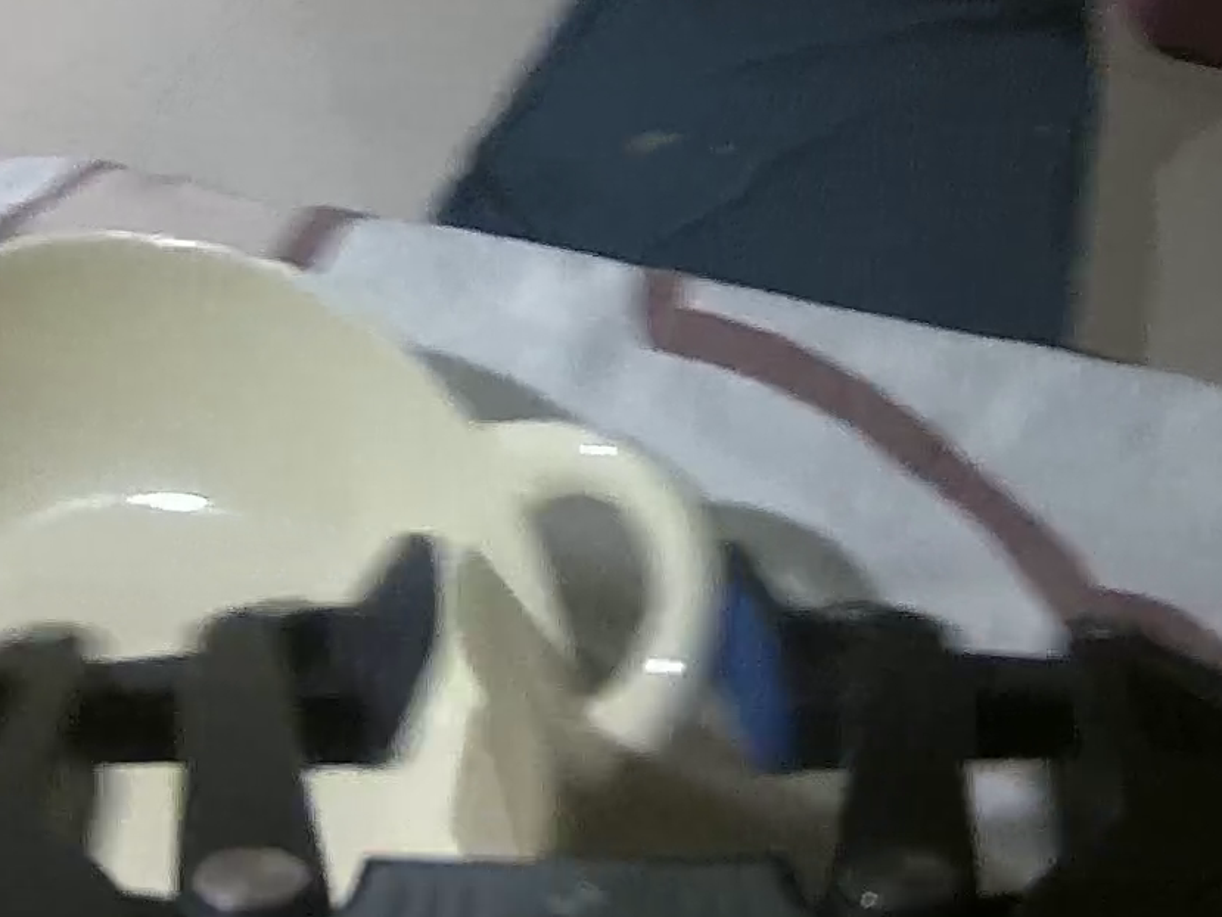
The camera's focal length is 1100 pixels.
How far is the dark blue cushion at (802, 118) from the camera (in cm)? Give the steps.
Real span ≈ 39.6 cm
Endpoints: (538, 62), (1079, 177)
Span in the image = sqrt((1079 - 538)^2 + (177 - 62)^2) = 553 px
Distance = focal length * real span / span in the image = 1100 * 39.6 / 553 = 78.8 cm
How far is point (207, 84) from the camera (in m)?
1.39
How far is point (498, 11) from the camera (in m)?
1.45
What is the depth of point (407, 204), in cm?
123.8
